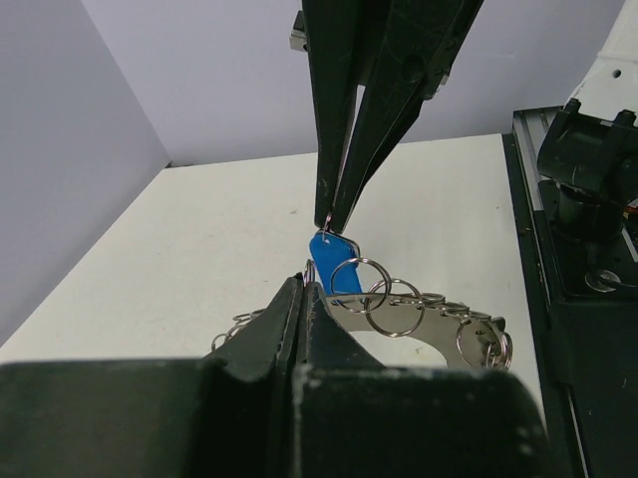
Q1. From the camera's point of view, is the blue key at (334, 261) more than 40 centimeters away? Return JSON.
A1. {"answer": false}

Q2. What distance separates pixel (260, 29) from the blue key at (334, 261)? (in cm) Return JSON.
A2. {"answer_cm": 62.5}

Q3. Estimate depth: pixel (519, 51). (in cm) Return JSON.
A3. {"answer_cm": 60.1}

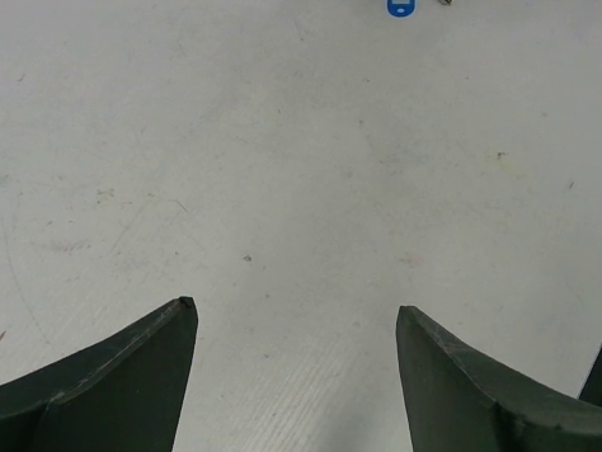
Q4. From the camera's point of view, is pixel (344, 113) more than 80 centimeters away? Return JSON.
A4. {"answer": false}

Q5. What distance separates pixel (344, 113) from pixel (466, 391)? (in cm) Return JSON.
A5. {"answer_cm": 32.0}

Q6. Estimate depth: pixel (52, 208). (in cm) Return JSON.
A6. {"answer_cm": 38.5}

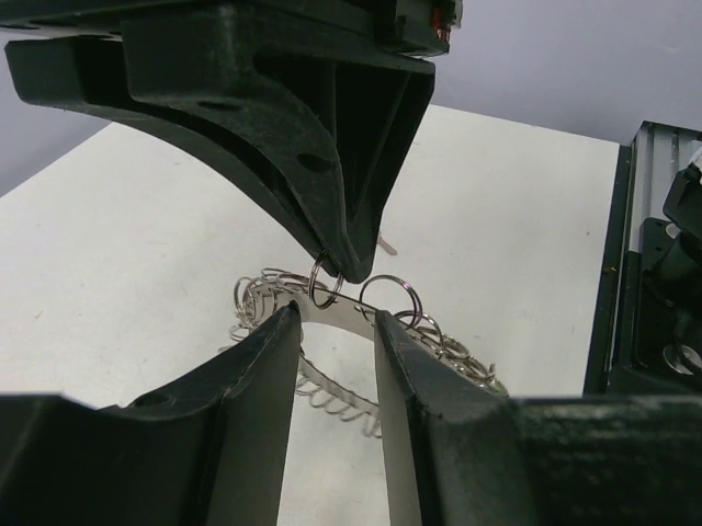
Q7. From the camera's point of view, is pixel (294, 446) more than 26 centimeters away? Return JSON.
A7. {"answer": true}

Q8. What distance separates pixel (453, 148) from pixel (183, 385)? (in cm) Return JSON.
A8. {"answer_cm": 55.9}

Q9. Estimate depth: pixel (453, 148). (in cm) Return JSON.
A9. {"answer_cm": 58.1}

